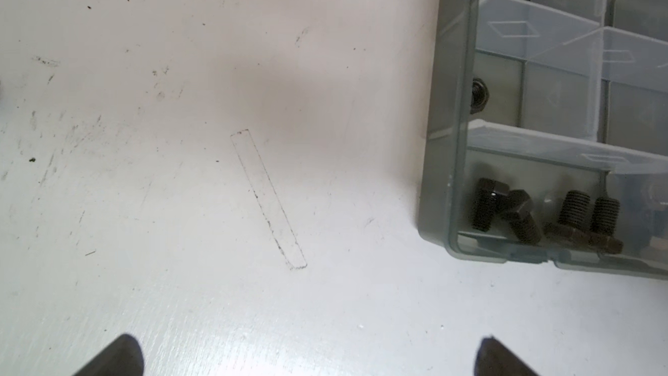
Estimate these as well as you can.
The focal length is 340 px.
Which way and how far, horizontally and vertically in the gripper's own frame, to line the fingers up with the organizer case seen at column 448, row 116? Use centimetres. right by 8.2, then up by 2.3
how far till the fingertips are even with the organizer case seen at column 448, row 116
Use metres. 0.127
